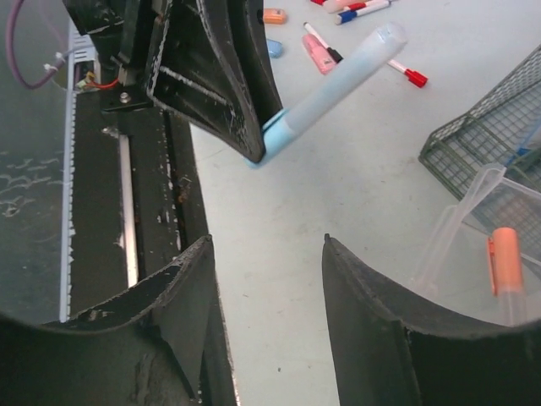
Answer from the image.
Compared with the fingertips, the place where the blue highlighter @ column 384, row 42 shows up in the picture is higher.
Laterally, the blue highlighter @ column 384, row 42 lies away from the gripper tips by 0.05 m right.
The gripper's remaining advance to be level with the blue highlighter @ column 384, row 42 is 0.08 m.
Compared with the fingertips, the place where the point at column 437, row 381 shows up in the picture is lower.
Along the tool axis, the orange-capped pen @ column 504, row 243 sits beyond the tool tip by 0.05 m.
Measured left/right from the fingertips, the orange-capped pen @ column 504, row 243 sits 0.16 m right.
